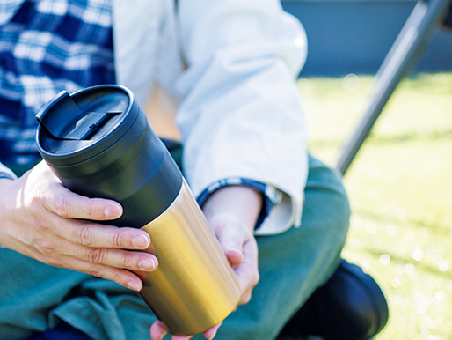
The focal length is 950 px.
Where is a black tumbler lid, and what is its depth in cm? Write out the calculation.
Pixel: (84, 123)
Edges: (37, 147), (134, 98)
Size in the image = √((134 − 37)² + (147 − 98)²) = 109 px
Real size ≈ 7.9 cm
Distance from the camera = focal length × real size ÷ size in the image = 950 × 7.9 ÷ 109 = 68.9 cm
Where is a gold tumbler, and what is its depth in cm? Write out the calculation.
Pixel: (148, 201)
Edges: (65, 92), (222, 319)
Size in the image = √((222 − 65)² + (319 − 92)²) = 276 px
Real size ≈ 20.6 cm
Distance from the camera = focal length × real size ÷ size in the image = 950 × 20.6 ÷ 276 = 70.9 cm
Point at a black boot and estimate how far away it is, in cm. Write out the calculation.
Pixel: (342, 309)
Edges: (280, 335), (382, 292)
Size in the image = √((382 − 280)² + (335 − 292)²) = 111 px
Real size ≈ 11.5 cm
Distance from the camera = focal length × real size ÷ size in the image = 950 × 11.5 ÷ 111 = 98.4 cm
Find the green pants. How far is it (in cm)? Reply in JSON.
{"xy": [87, 302], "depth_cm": 88.1}
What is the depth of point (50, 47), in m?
0.97
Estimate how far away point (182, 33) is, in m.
1.03
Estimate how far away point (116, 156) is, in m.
0.67
